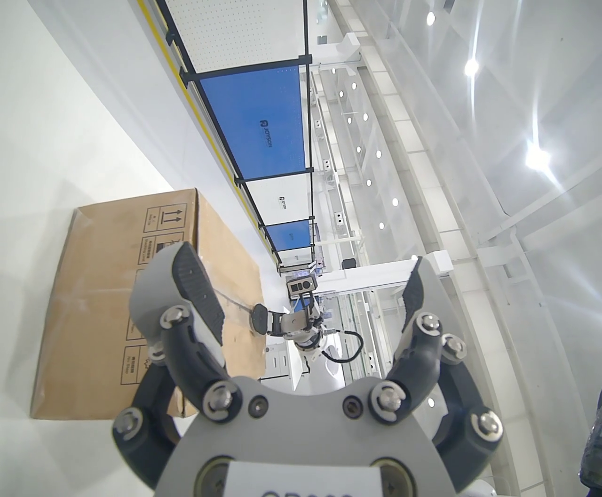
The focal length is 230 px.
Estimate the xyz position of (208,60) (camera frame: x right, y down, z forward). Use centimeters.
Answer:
(-85.6, -164.3, 186.6)

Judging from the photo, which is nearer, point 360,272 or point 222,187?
point 222,187

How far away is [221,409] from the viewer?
0.186 ft

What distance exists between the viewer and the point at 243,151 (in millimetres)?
2793

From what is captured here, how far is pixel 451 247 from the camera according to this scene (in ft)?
16.97

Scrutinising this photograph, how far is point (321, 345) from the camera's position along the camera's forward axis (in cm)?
49.3

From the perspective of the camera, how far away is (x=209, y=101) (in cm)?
218.4

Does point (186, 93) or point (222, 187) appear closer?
point (186, 93)

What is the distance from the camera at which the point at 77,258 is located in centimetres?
24.3

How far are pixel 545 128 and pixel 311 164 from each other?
12.198 feet

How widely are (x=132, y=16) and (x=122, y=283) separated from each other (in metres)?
2.05

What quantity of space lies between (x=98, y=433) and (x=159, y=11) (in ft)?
8.61

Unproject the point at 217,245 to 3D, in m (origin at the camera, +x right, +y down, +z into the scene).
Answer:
(-0.126, -0.005, 0.320)

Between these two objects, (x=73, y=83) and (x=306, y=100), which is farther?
(x=306, y=100)

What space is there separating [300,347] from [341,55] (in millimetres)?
8825

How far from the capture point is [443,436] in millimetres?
65

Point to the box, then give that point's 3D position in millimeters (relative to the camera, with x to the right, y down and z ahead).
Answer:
[118, 300], at (-192, 53, 220)

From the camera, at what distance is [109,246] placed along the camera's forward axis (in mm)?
246
